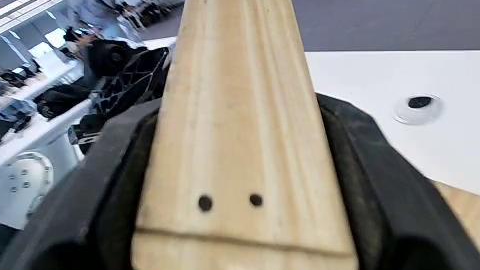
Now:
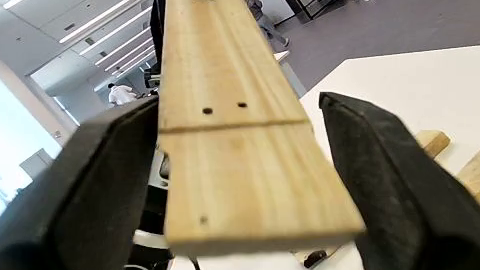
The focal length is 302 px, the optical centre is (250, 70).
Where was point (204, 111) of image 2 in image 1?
moved
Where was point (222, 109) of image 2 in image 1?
moved
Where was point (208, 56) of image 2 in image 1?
moved
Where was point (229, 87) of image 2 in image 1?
moved
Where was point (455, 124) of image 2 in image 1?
hidden
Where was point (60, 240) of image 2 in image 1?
on the gripper
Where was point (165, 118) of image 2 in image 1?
moved
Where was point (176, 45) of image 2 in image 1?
moved
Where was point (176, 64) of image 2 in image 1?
moved
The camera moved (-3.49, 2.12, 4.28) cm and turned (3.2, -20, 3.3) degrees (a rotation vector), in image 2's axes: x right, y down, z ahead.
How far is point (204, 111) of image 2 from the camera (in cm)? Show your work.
Same point in image 1: it moved, so can't triangulate
Estimated depth ~ 8.5 cm
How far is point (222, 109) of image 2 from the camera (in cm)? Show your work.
Same point in image 1: it moved, so can't triangulate
Estimated depth ~ 8.5 cm
